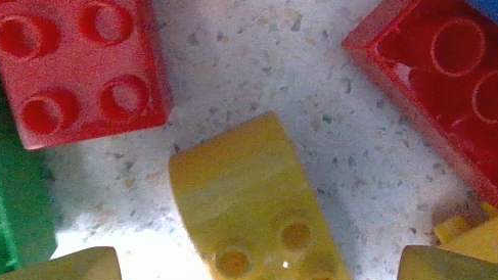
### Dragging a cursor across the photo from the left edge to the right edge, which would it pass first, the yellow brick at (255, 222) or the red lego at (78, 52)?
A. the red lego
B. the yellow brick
A

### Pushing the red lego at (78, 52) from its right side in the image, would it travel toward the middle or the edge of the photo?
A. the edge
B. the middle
A

